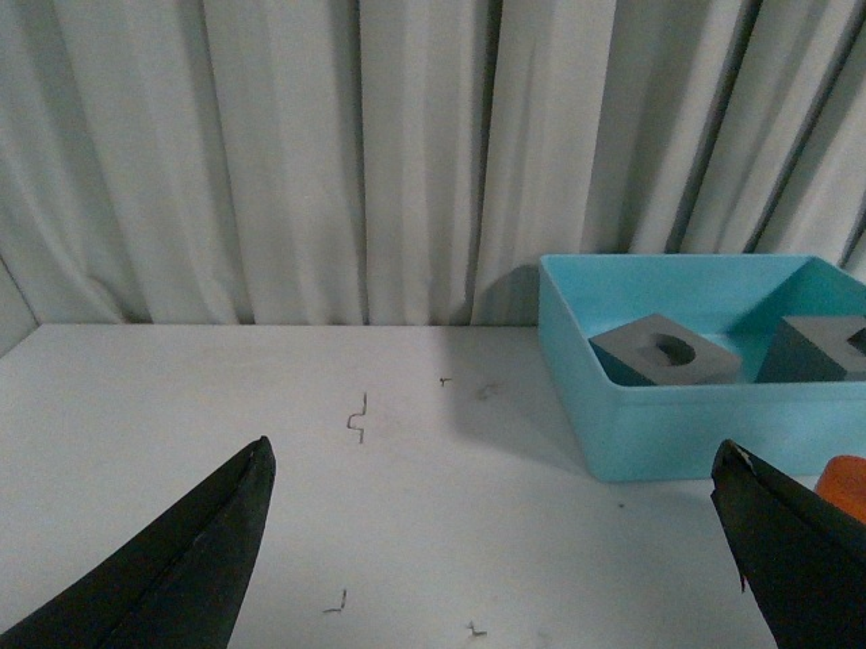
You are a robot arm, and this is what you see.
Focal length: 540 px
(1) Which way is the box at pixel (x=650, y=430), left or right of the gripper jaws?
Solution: right
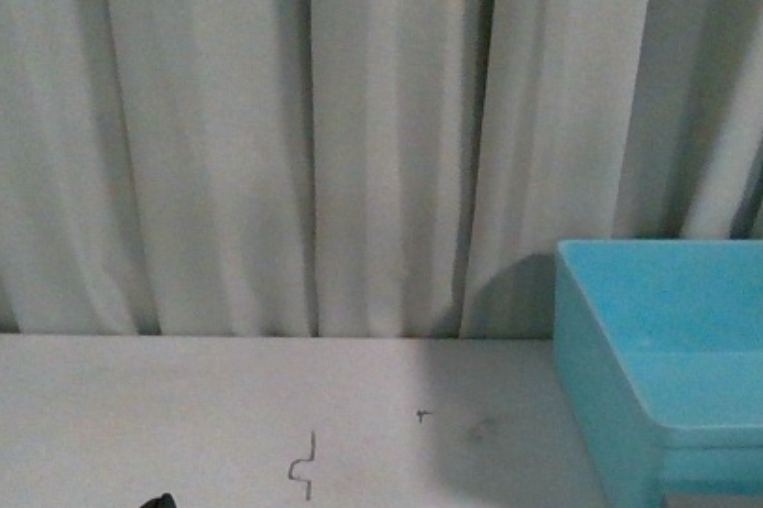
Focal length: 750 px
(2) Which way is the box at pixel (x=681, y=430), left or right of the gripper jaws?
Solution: right
